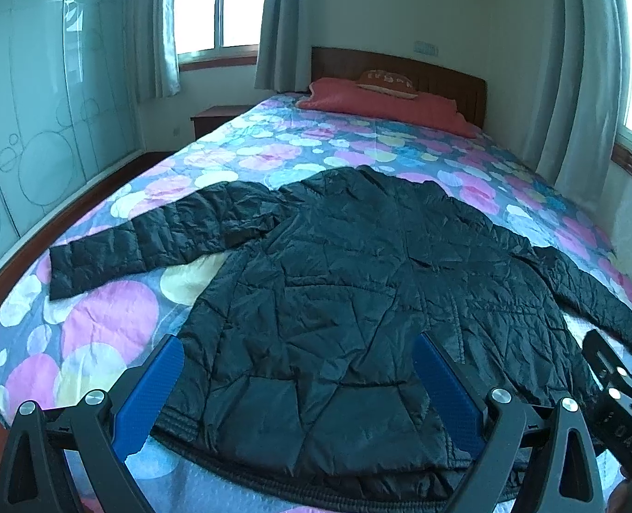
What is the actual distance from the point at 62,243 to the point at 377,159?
80.7cm

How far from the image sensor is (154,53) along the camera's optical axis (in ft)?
5.075

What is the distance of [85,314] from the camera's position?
10.91 inches

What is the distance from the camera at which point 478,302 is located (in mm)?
328

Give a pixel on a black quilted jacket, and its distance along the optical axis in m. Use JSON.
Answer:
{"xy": [342, 300], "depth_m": 0.312}

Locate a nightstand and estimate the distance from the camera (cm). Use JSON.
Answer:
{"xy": [217, 118], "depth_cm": 162.8}

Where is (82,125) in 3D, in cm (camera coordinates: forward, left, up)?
(142.4, 174.4, 101.3)

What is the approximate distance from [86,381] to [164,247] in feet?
0.744

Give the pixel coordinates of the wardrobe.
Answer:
(18, 111)

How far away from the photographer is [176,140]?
213.0 cm

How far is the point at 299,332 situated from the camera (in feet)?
0.902

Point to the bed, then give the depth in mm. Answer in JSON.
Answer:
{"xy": [78, 319], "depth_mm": 269}

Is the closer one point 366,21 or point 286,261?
point 286,261

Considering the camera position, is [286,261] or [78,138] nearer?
[286,261]

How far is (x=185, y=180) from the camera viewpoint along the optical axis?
23.13 inches

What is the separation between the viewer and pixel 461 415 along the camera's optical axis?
7.0 centimetres

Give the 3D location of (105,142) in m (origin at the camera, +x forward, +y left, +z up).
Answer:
(1.715, 1.719, 0.957)

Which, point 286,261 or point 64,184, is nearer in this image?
point 286,261

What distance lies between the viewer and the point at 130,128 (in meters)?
1.959

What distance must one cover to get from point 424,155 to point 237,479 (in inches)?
37.67

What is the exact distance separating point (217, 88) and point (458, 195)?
1974 mm
